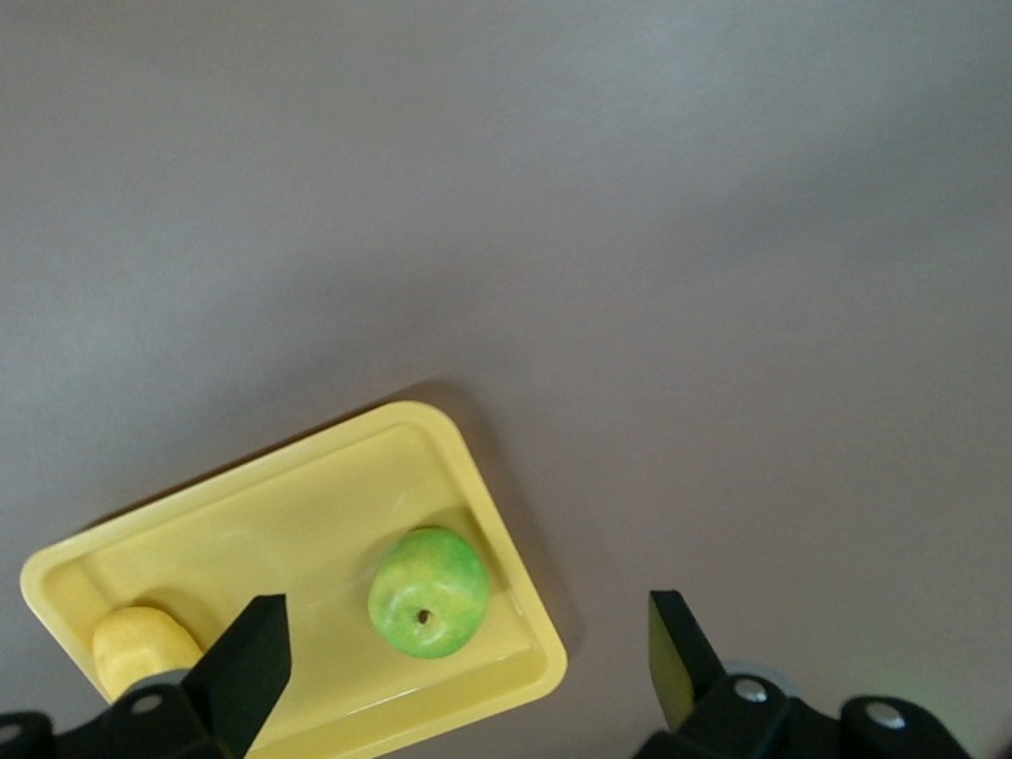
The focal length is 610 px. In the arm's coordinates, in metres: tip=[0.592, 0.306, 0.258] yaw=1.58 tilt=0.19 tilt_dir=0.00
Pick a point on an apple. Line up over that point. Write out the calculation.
Apple: at (429, 592)
Spot straight below the gripper: (489, 354)
Error right in the picture ≈ -0.039 m
Error up in the picture ≈ -0.139 m
Picture right, in the arm's axes = (cos(yaw), sin(yaw)) = (cos(1.58), sin(1.58)) = (-0.009, 1.000)
Picture up, in the arm's axes = (-sin(yaw), cos(yaw)) = (-1.000, -0.009)
Move = error right × picture right + error up × picture up = -0.039 × (-0.009, 1.000) + (-0.139) × (-1.000, -0.009) = (0.139, -0.038) m
Goal = tip + move = (0.592, 0.306) + (0.139, -0.038) = (0.731, 0.268) m
Length of the move = √(0.139² + (-0.038)²) = 0.144 m
Already lined up (within 0.02 m)? 0.144 ≥ 0.02, so no
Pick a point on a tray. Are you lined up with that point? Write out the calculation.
Tray: at (283, 508)
Spot straight below the gripper: (489, 354)
Error right in the picture ≈ -0.150 m
Error up in the picture ≈ -0.112 m
Picture right, in the arm's axes = (cos(yaw), sin(yaw)) = (cos(1.58), sin(1.58)) = (-0.009, 1.000)
Picture up, in the arm's axes = (-sin(yaw), cos(yaw)) = (-1.000, -0.009)
Move = error right × picture right + error up × picture up = -0.150 × (-0.009, 1.000) + (-0.112) × (-1.000, -0.009) = (0.113, -0.149) m
Goal = tip + move = (0.592, 0.306) + (0.113, -0.149) = (0.705, 0.157) m
Length of the move = √(0.113² + (-0.149)²) = 0.187 m
Lined up (within 0.02 m)? 0.187 ≥ 0.02, so no
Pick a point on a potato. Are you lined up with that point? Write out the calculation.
Potato: at (138, 645)
Spot straight below the gripper: (489, 354)
Error right in the picture ≈ -0.245 m
Error up in the picture ≈ -0.191 m
Picture right, in the arm's axes = (cos(yaw), sin(yaw)) = (cos(1.58), sin(1.58)) = (-0.009, 1.000)
Picture up, in the arm's axes = (-sin(yaw), cos(yaw)) = (-1.000, -0.009)
Move = error right × picture right + error up × picture up = -0.245 × (-0.009, 1.000) + (-0.191) × (-1.000, -0.009) = (0.193, -0.243) m
Goal = tip + move = (0.592, 0.306) + (0.193, -0.243) = (0.785, 0.063) m
Length of the move = √(0.193² + (-0.243)²) = 0.310 m
Lined up (within 0.02 m)? 0.310 ≥ 0.02, so no
